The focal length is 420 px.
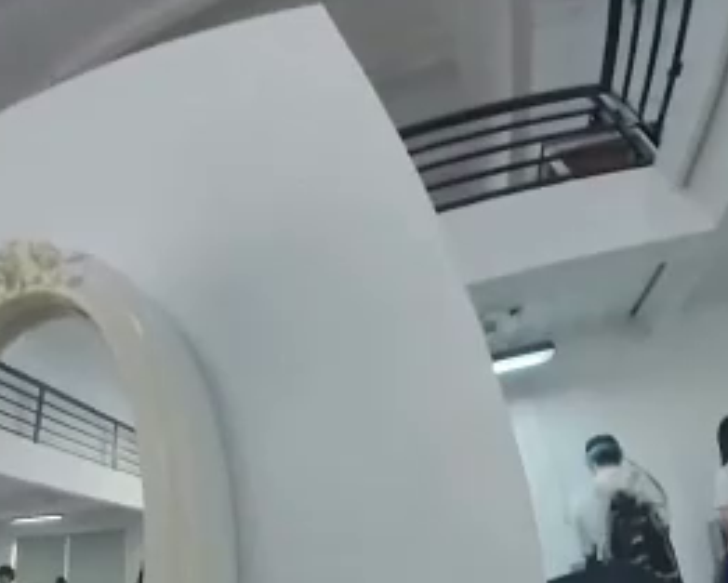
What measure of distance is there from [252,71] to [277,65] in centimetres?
4.0

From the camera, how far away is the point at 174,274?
0.401 m

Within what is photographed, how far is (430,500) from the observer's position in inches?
10.19

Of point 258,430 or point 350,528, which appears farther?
point 258,430

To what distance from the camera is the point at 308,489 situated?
26.7 centimetres

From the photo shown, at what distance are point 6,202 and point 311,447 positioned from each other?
73.6 cm

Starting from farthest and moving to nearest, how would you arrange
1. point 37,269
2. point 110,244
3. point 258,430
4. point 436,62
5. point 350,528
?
point 436,62 > point 110,244 > point 37,269 > point 258,430 > point 350,528

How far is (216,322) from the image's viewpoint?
35.9 cm

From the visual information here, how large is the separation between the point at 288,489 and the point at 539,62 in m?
4.776

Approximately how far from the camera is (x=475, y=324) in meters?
0.331

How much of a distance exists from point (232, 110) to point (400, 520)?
0.539m

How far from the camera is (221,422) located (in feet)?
0.989

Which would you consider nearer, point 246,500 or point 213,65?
point 246,500

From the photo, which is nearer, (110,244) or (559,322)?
(110,244)

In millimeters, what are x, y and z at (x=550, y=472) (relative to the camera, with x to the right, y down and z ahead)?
(1324, 1141, 2724)

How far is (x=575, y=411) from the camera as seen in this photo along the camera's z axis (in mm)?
2930

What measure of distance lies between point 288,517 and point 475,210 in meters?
2.208

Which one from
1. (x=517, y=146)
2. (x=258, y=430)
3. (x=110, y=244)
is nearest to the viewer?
(x=258, y=430)

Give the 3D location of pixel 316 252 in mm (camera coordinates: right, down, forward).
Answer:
(-41, -36, 389)

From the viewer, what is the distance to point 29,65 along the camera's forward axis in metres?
3.357

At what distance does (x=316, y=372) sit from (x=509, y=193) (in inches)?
87.48

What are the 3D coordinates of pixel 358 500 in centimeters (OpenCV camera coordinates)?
(0.2, 13.7, 26.1)

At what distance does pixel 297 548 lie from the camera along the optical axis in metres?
0.244
